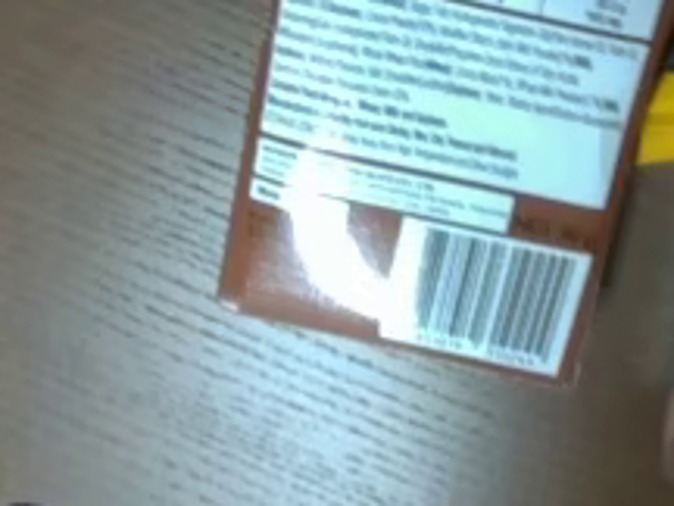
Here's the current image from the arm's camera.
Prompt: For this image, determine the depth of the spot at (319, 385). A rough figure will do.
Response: About 25 centimeters

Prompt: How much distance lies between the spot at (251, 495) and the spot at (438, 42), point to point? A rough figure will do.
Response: About 14 centimeters

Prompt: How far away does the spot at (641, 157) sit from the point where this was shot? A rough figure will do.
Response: About 21 centimeters

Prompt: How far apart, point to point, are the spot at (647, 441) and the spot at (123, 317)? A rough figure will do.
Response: About 13 centimeters

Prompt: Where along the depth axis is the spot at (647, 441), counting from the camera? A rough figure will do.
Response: About 24 centimeters

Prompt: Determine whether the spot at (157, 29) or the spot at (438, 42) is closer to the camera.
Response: The spot at (438, 42)

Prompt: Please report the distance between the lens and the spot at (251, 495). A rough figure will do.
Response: About 27 centimeters

